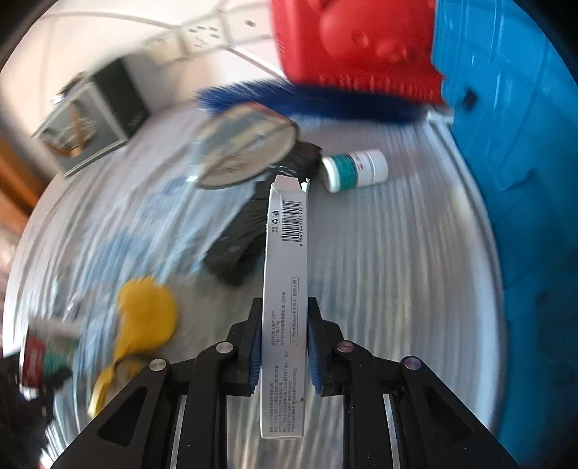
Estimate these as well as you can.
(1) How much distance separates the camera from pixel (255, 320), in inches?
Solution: ~3.5 in
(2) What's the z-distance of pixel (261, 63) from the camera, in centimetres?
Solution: ~30.6 cm
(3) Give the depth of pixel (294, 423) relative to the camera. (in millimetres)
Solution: ~77 mm
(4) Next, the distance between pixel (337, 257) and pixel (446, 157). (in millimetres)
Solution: ~198 mm
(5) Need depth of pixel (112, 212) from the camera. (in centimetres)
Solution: ~24.1 cm
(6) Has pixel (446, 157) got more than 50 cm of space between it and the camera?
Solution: no
